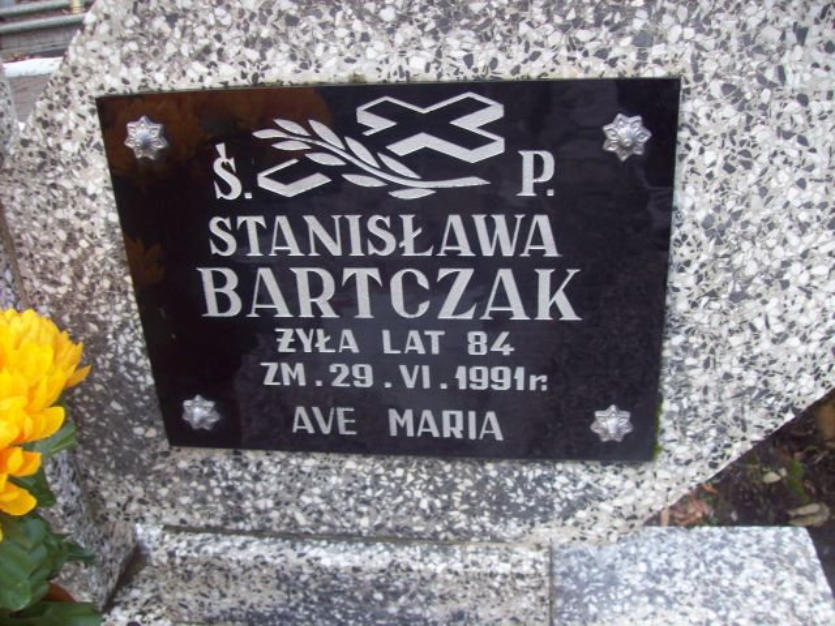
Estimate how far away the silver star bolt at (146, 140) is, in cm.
60.8
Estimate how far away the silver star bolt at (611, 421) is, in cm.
65.9
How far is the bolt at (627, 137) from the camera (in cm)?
56.3
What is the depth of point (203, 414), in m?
0.700
